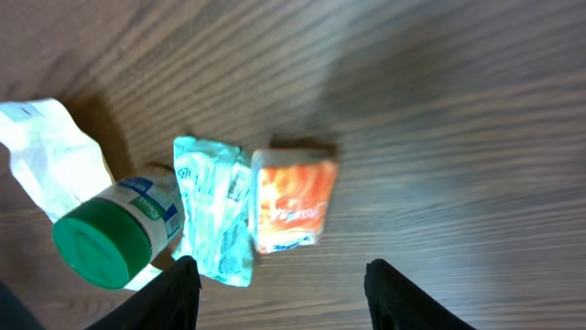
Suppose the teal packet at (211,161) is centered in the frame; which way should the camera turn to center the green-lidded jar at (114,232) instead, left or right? left
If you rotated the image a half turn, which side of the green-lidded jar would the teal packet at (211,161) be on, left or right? left
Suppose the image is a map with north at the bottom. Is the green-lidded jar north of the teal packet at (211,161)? yes
